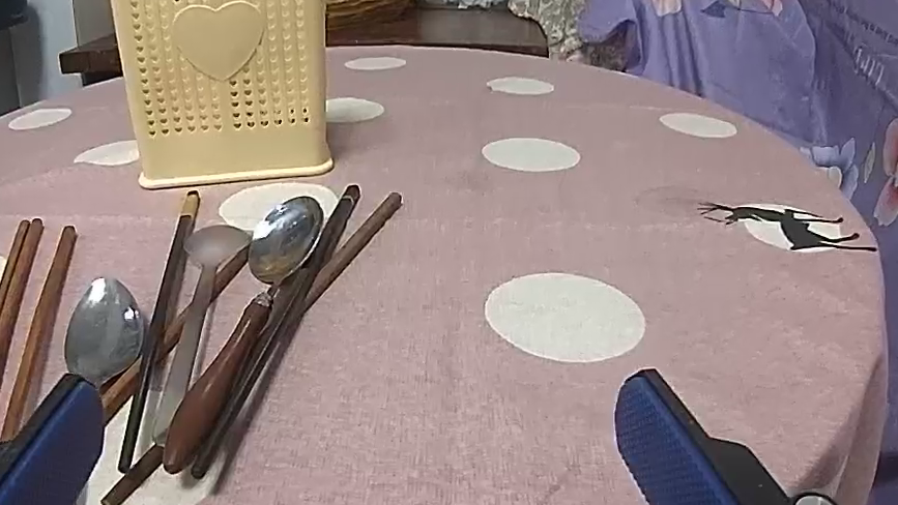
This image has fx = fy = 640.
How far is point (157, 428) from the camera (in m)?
0.201
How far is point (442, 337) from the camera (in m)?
0.256
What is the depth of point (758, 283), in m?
0.272
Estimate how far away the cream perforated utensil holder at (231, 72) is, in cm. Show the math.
Actual size: about 13.1 cm
Opposite edges: (122, 72), (324, 55)
Size in the image = sqrt((324 - 122)^2 + (72 - 55)^2) = 203 px
Depth = focal length * actual size / size in the image = 640 * 13.1 / 203 = 41.3 cm
